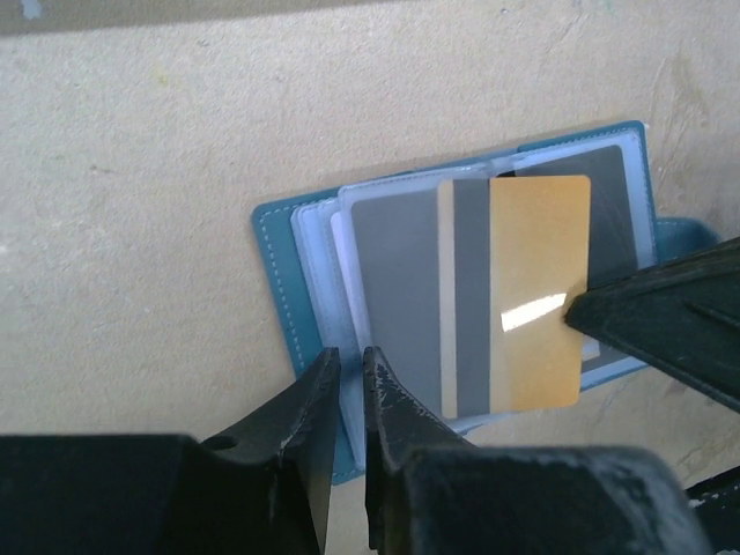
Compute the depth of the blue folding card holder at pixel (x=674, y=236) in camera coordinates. 19.5 cm
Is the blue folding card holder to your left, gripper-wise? no
